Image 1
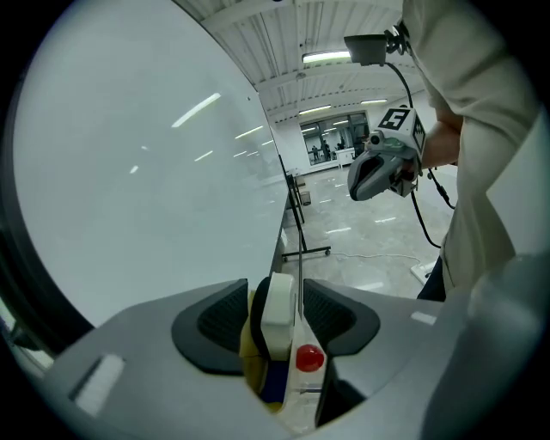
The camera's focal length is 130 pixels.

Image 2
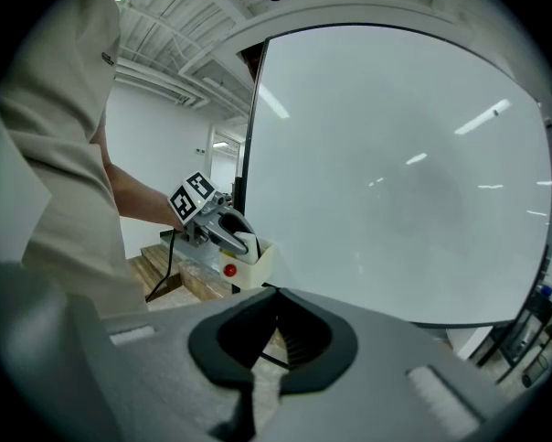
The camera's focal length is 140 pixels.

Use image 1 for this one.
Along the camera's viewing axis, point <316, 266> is 1.31 m out.
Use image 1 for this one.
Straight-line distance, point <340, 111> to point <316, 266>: 5.07 m.
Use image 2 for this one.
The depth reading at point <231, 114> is 2.36 m.
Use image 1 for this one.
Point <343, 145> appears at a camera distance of 4.02 m.
